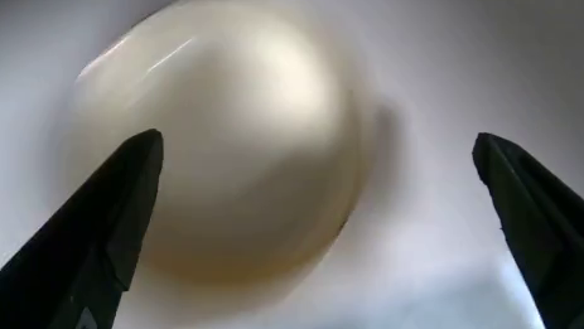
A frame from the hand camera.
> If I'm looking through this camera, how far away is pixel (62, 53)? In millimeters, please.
Pixel (62, 53) sits about 239 millimeters away.
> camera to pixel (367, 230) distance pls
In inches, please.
Somewhere near 7.2 inches.
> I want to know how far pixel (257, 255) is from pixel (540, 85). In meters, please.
0.144 meters
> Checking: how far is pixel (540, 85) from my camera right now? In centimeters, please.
I'd estimate 17.4 centimeters.
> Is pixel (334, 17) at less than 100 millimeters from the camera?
No.
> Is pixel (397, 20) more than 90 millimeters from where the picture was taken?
Yes.
